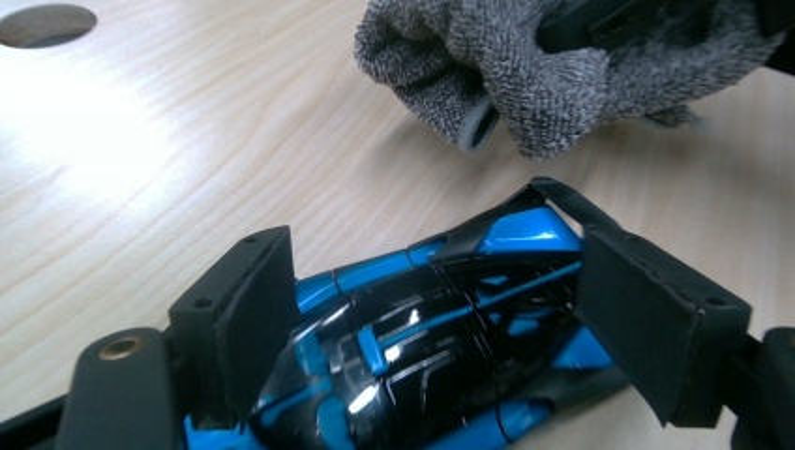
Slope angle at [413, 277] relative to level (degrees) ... 19°
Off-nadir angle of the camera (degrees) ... 37°
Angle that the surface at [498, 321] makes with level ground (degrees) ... 9°
